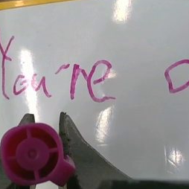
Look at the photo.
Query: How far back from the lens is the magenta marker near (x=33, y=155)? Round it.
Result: Around 8 centimeters
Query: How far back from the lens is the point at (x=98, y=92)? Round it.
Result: Around 20 centimeters
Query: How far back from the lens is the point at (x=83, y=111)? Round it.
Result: Around 21 centimeters
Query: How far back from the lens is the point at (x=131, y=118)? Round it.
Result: Around 20 centimeters
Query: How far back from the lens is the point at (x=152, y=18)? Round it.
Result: Around 18 centimeters
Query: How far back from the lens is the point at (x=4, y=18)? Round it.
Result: Around 22 centimeters
